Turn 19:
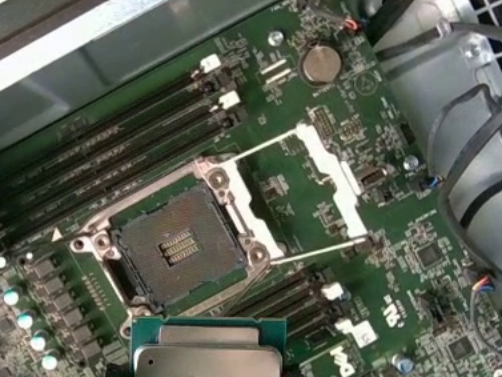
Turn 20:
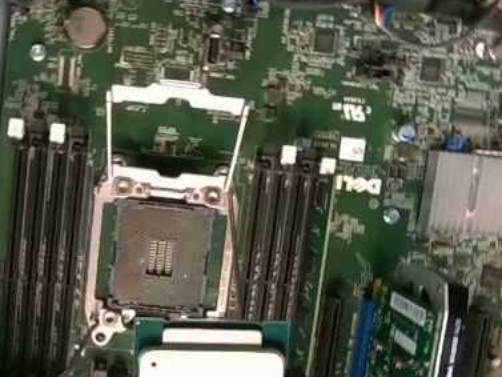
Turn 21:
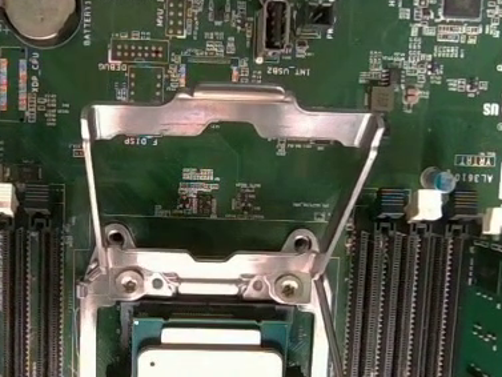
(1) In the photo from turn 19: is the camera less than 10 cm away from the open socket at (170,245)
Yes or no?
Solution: no
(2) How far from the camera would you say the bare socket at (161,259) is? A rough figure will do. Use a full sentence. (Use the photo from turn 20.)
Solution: The estimated depth of the bare socket at (161,259) from the camera is 28 cm.
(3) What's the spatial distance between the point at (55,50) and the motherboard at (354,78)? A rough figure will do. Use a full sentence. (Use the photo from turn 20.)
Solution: The segment joining the point at (55,50) and the motherboard at (354,78) has a length of 16 cm.
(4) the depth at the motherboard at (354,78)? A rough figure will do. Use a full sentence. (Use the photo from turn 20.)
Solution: The estimated depth of the motherboard at (354,78) from the camera is 29 cm.
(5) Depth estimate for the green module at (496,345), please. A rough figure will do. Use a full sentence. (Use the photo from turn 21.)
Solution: Along the camera's viewing axis, the green module at (496,345) is 15 cm out.
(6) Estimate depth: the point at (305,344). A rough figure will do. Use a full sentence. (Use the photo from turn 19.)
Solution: The distance between the lens and the point at (305,344) is 29 cm.
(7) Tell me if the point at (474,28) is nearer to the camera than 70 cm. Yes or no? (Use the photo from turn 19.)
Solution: yes
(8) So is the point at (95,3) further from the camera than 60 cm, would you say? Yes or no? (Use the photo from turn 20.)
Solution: no
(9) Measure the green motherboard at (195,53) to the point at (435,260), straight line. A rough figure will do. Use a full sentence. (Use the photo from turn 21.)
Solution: The segment joining the green motherboard at (195,53) and the point at (435,260) has a length of 10 cm.
